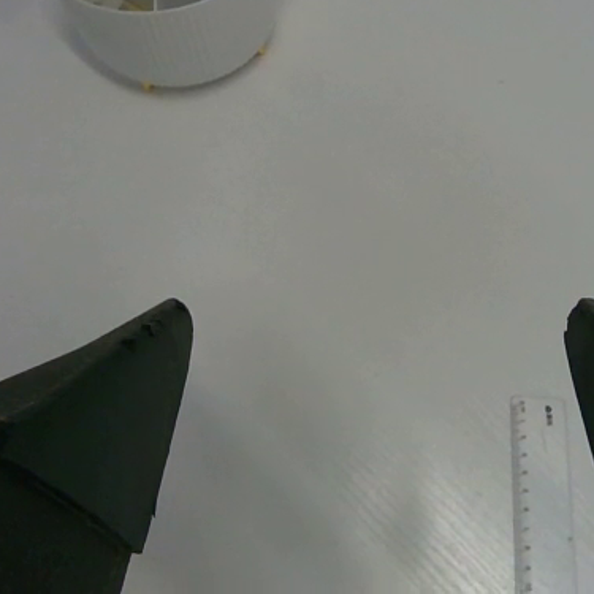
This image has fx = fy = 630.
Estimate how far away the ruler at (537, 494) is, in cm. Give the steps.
Actual size ≈ 3.2 cm
Opposite edges: (514, 495), (570, 494)
Size in the image = √((570 - 514)² + (495 - 494)²) = 56 px
Distance = focal length × actual size / size in the image = 630 × 3.2 / 56 = 36.0 cm
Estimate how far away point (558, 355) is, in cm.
39.3
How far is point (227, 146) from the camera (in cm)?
44.5
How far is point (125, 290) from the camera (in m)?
0.394
